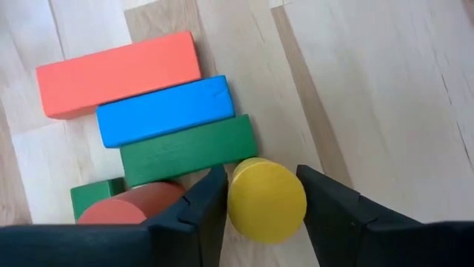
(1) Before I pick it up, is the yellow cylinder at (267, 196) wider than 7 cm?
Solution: No.
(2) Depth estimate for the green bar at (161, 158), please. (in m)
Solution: 0.133 m.
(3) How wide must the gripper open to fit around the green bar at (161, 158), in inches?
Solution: 0.9 in.
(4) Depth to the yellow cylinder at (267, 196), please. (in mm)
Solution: 86 mm.
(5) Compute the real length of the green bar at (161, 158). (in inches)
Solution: 2.9 in.
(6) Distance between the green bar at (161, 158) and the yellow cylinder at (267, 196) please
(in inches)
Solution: 2.8 in.
